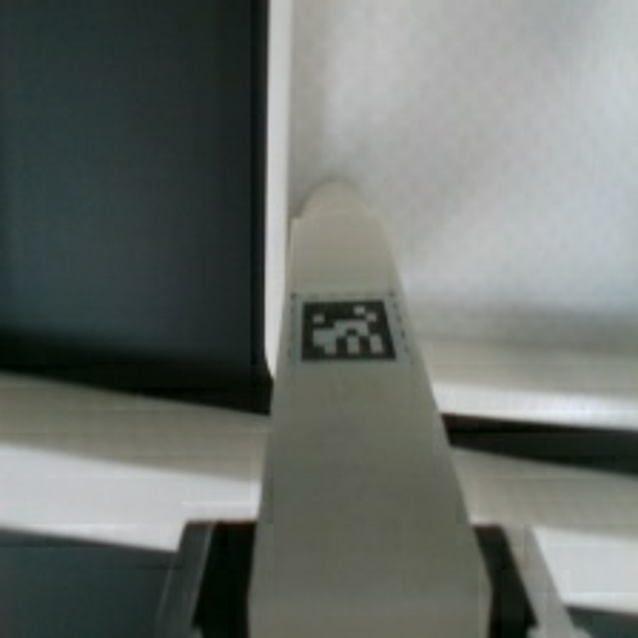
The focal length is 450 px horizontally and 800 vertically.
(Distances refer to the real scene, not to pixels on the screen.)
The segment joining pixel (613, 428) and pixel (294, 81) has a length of 6.4 in.
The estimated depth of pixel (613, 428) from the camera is 7.9 in.
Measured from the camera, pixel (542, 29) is 6.5 in away.
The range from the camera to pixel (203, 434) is 7.2 in.
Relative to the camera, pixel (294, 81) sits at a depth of 6.6 in.
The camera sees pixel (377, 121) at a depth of 6.7 in.
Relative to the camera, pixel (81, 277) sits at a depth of 7.3 in.
